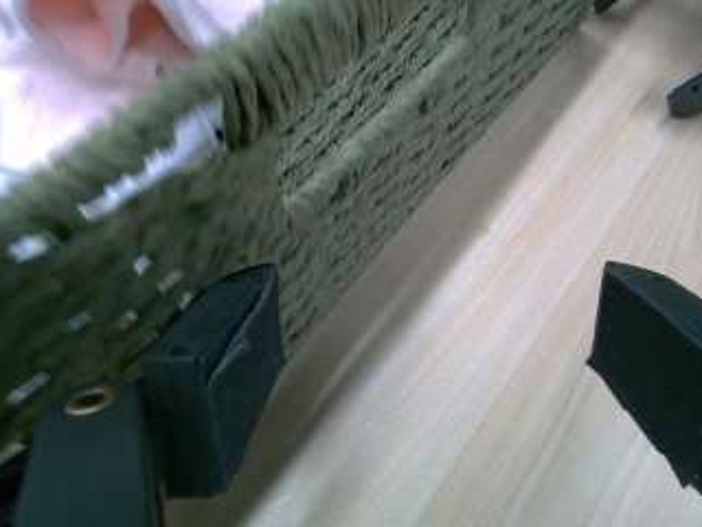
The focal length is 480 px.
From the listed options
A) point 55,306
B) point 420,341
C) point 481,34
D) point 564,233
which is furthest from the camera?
point 564,233

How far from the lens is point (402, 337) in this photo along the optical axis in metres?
0.173

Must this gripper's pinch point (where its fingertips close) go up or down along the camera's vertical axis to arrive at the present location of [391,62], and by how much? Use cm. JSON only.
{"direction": "up", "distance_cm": 5.5}

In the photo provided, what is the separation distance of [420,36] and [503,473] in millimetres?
135

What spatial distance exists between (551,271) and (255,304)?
0.142 m

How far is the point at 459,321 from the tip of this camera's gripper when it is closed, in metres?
0.070

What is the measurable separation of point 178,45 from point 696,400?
18.7 centimetres

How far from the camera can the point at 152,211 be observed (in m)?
0.075

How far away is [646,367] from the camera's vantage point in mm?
78

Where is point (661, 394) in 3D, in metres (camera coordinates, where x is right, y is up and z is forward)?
(0.052, -0.022, 0.075)

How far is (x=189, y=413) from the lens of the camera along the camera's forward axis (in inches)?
2.61

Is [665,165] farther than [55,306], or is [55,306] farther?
[665,165]

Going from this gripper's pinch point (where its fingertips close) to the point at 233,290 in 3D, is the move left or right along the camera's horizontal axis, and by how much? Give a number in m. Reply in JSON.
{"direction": "left", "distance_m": 0.040}

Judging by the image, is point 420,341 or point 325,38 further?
point 420,341

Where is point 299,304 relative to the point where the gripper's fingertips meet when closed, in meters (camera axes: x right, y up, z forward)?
(-0.036, -0.006, 0.035)

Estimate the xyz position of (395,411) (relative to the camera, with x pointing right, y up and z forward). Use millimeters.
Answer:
(16, -50, 161)

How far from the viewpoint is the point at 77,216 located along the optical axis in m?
0.064

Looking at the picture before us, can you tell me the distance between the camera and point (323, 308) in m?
0.168

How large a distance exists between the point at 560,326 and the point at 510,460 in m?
0.054

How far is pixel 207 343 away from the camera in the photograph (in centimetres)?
6.8

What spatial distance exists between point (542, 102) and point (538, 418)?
0.154 meters

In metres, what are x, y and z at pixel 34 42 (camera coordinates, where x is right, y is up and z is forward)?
(-0.102, 0.072, 0.162)

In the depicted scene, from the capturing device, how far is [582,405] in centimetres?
16.2

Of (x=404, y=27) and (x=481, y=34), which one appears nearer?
(x=404, y=27)

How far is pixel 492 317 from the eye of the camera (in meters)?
0.177

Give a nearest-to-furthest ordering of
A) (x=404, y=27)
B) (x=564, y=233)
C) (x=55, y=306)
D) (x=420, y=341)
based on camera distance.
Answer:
(x=55, y=306), (x=404, y=27), (x=420, y=341), (x=564, y=233)

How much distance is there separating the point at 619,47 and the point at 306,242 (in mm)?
234
